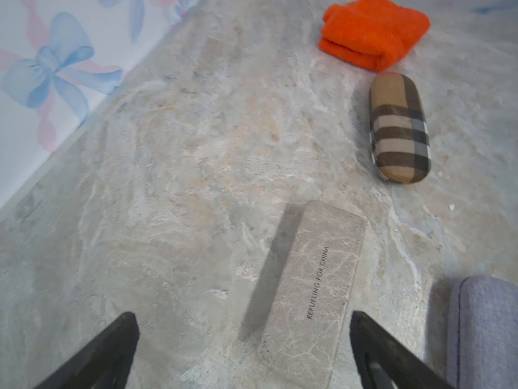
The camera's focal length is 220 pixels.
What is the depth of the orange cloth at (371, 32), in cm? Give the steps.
Real span ≈ 14.9 cm
Opposite edges: (325, 13), (411, 48)
Span in the image = √((411 − 325)² + (48 − 13)²) = 93 px
Depth = focal length × real span / span in the image = 220 × 14.9 / 93 = 35.2 cm
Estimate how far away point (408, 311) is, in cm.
22.8
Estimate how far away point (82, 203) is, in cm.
31.6
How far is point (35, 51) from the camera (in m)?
0.313
